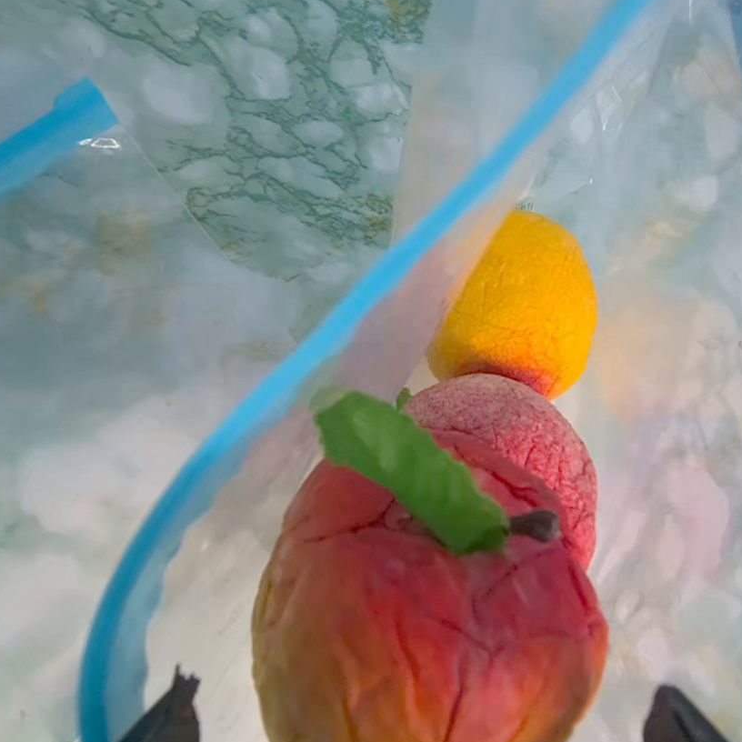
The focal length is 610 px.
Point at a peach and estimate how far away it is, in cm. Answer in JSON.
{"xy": [428, 658], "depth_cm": 9.8}
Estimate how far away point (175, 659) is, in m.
0.211
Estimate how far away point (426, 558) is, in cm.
10.7
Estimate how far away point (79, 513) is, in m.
0.200
